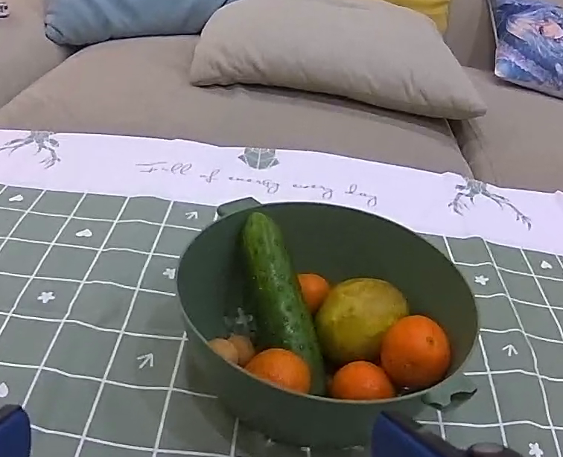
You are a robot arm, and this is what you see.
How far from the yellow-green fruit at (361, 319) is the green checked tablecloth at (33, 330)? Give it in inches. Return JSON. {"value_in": 9.6}
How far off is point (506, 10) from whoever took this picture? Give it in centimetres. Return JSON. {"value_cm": 111.9}
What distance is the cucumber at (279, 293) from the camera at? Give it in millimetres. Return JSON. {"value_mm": 372}
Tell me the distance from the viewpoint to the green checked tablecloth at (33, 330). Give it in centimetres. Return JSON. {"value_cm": 39.0}
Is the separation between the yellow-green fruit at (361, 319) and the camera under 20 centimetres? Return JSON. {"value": false}
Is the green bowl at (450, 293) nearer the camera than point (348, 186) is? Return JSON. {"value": true}
